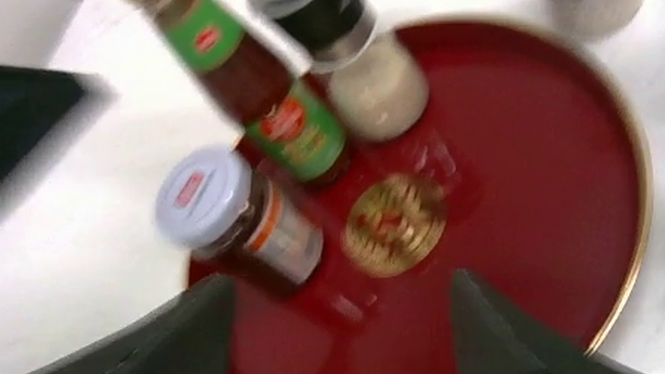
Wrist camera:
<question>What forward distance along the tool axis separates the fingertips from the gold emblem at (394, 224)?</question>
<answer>5.9 inches</answer>
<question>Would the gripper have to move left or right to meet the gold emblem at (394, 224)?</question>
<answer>right</answer>
